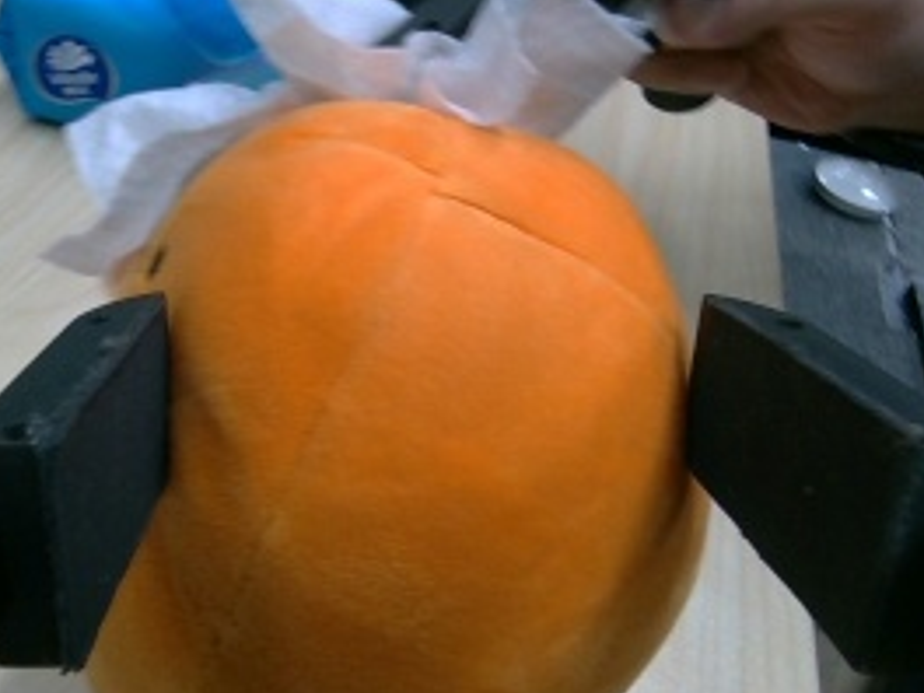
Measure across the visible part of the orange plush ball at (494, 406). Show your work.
Physical size ≈ 6.2 cm
Opposite edges: (173, 406), (680, 406)
Size in the image = 680 - 173 = 507 px
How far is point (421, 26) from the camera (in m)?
0.126
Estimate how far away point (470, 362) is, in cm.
8.4
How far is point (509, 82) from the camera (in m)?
0.108
